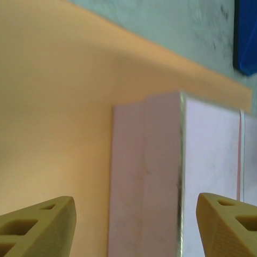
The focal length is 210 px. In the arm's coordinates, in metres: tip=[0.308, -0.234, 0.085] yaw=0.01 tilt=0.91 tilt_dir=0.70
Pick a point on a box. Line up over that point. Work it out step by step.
Box: pixel (177, 177)
Where the gripper would land: (64, 182)
Error right in the picture ≈ 0.036 m
Error up in the picture ≈ 0.007 m
Picture right, in the arm's axes = (cos(yaw), sin(yaw)) = (cos(0.01), sin(0.01)) = (1.000, 0.010)
Picture up, in the arm's axes = (-sin(yaw), cos(yaw)) = (-0.010, 1.000)
Move = error right × picture right + error up × picture up = 0.036 × (1.000, 0.010) + 0.007 × (-0.010, 1.000) = (0.036, 0.007) m
Goal = tip + move = (0.308, -0.234) + (0.036, 0.007) = (0.344, -0.227) m
Length of the move = √(0.036² + 0.007²) = 0.037 m
Lined up before moving (within 0.02 m)? 0.037 ≥ 0.02, so no
